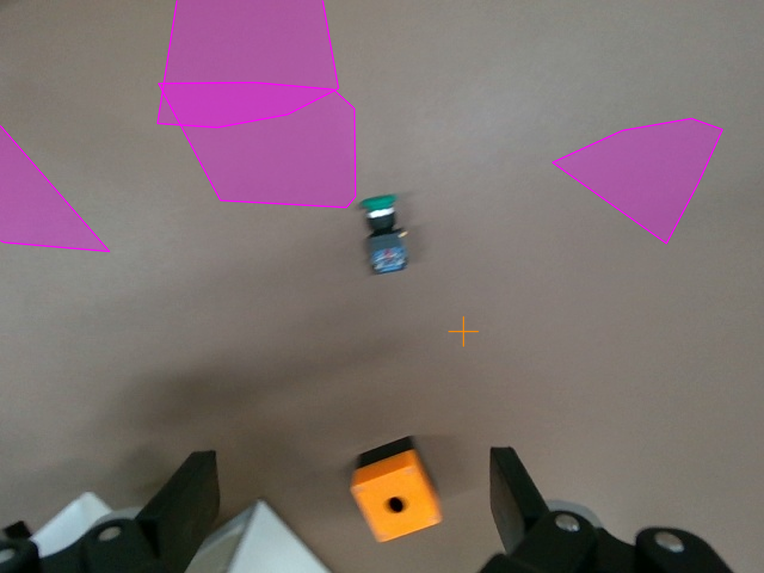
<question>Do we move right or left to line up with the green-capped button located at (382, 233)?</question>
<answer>Right</answer>
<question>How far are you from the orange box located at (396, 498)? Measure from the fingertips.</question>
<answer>39.6 cm</answer>
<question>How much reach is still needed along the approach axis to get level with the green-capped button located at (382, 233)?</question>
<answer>32.9 cm</answer>
